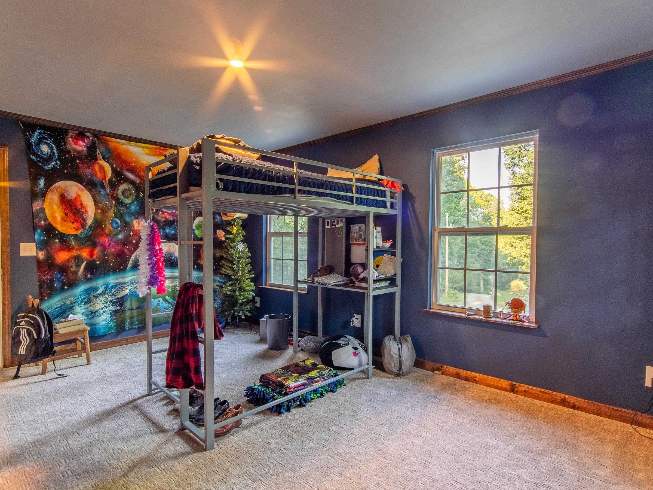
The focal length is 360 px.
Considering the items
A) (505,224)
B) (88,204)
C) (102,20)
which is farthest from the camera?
(88,204)

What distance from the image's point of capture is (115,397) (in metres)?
2.93

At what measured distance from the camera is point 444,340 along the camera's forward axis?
11.1 feet

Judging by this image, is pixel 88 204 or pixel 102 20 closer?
pixel 102 20

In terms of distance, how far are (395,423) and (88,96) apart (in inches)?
145

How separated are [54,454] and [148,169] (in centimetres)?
205

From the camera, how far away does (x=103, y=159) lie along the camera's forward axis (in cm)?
419

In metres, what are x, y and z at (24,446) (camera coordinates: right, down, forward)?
(-1.89, 1.26, 2.23)

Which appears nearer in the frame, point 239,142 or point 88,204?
point 239,142

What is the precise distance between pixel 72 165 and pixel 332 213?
2.97 m

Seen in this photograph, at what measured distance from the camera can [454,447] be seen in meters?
2.22

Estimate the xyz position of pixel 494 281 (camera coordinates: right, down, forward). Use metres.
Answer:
(1.49, 0.33, 3.16)

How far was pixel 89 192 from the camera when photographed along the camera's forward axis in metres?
4.10

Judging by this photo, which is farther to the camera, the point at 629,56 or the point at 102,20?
the point at 629,56

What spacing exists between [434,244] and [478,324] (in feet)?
2.74

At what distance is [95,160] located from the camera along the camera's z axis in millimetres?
4132

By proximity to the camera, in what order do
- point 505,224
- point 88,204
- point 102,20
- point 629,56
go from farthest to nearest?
point 88,204 > point 505,224 > point 629,56 > point 102,20

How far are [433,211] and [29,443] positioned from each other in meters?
3.58

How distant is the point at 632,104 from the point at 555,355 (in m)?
1.90

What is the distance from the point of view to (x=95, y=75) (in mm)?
2723

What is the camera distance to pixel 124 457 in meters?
2.12

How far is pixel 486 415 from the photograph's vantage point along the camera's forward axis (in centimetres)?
261

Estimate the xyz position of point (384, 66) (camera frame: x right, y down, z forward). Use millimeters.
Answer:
(424, -1293, 2588)
